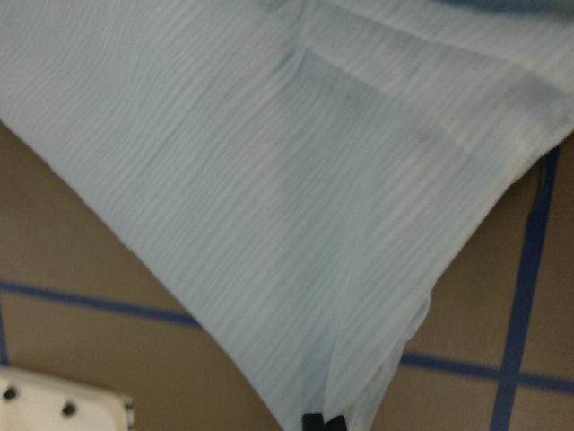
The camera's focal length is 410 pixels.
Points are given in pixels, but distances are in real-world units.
So how far is point (547, 412) from point (159, 285)?

Point (547, 412) and point (159, 285) are 254 mm apart.

Report the point-to-point distance between point (108, 206) and point (133, 413).

As the crow flies, point (108, 206) to point (133, 413) is 170 mm.

distance camera point (547, 412)

The distance between the lens and point (547, 412) is 239 mm.

